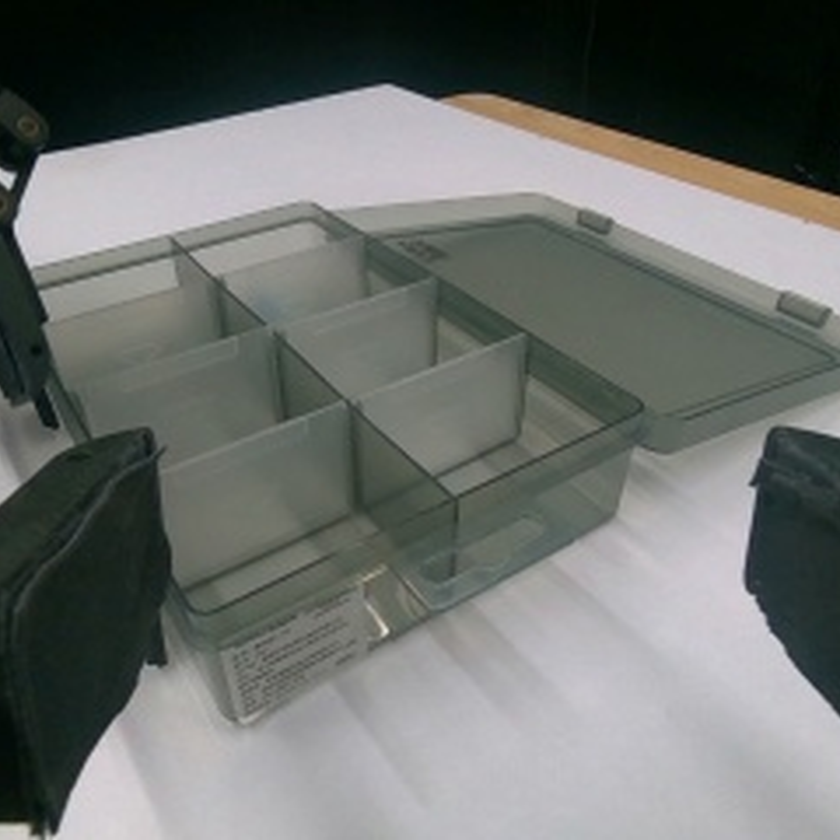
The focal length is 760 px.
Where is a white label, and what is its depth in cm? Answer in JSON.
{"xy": [292, 656], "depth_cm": 17.2}
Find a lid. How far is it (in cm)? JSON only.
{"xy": [715, 344], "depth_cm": 29.9}
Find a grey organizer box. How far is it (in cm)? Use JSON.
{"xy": [344, 439], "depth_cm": 21.2}
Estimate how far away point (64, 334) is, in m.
0.254
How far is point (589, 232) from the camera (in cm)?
38.2
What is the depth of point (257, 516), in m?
0.210
